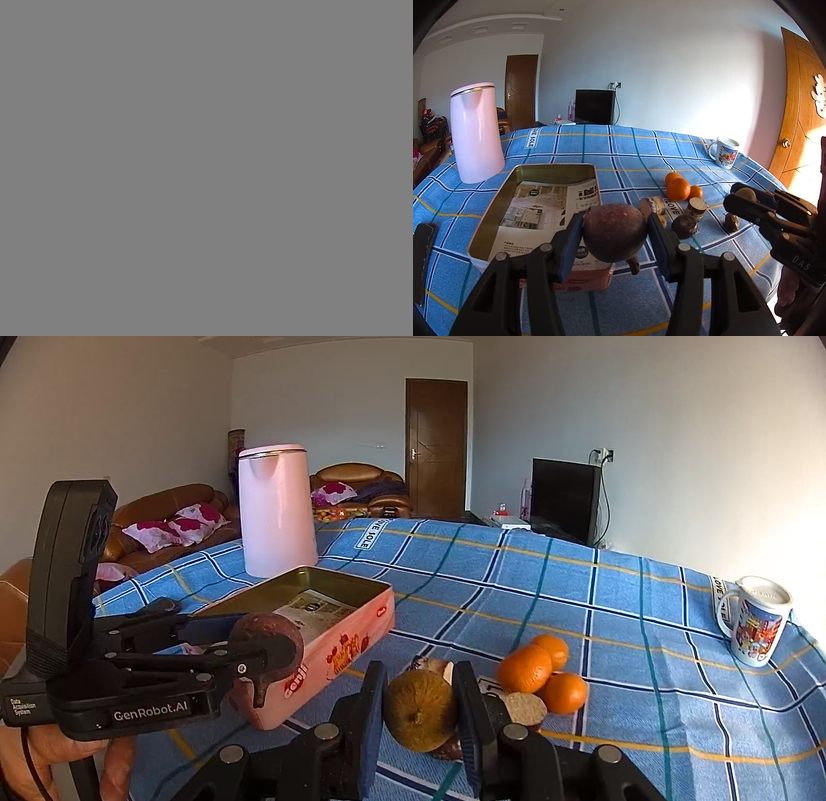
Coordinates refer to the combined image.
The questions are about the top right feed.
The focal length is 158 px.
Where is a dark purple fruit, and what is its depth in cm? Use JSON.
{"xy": [615, 231], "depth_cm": 9.7}
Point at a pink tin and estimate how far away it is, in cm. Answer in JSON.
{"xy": [490, 207], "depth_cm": 15.2}
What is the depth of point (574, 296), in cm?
12.2
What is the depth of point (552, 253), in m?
0.07
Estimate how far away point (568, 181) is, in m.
0.29
